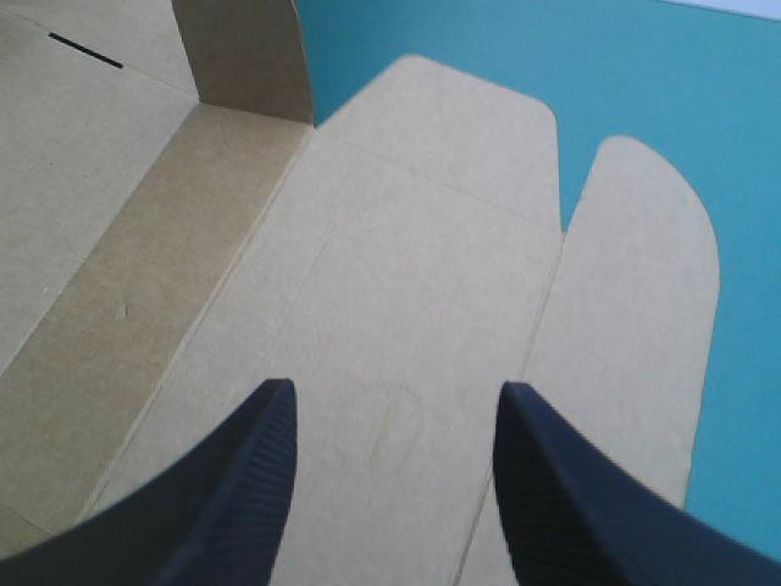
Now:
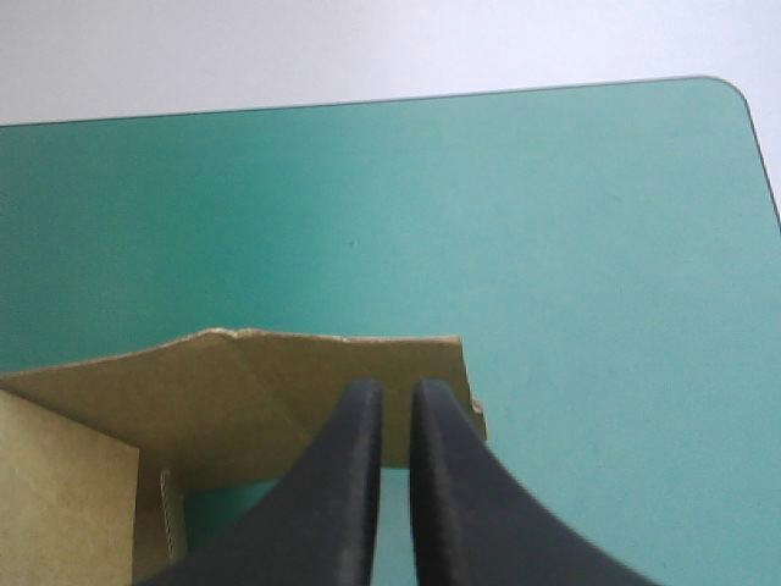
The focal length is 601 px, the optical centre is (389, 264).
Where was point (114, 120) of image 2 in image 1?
out of view
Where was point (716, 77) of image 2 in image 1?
out of view
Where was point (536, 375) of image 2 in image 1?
[739, 259]
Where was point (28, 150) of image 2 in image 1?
out of view
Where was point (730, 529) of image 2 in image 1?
out of view
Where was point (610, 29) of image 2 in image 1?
out of view
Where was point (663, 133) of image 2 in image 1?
out of view
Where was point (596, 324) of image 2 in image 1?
out of view
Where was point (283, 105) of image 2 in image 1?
out of view
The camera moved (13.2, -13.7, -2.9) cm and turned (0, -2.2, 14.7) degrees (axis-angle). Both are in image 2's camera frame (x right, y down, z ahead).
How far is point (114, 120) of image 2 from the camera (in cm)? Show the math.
In image 1: out of view, so can't triangulate
Depth: about 57.3 cm
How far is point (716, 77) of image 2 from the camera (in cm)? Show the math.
In image 1: out of view, so can't triangulate
Depth: about 49.8 cm
